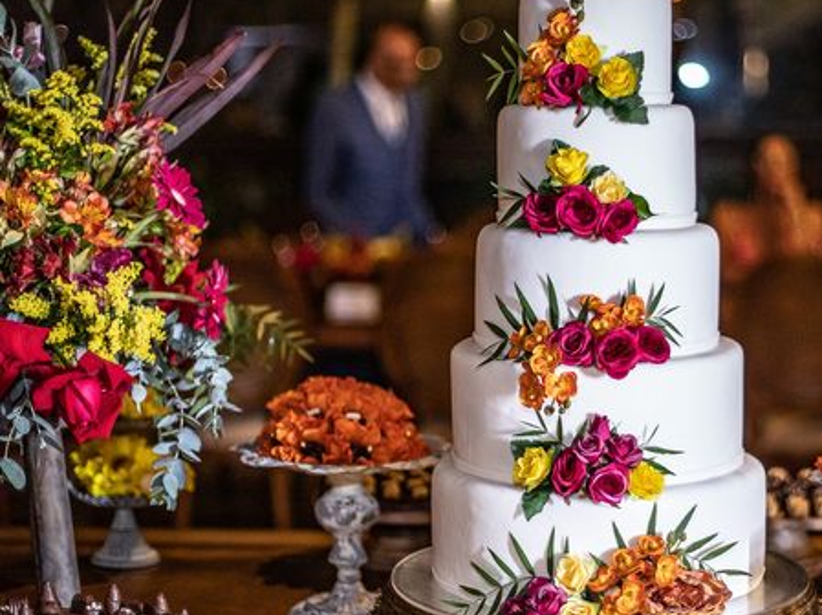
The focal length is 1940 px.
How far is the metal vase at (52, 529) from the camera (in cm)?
338.5
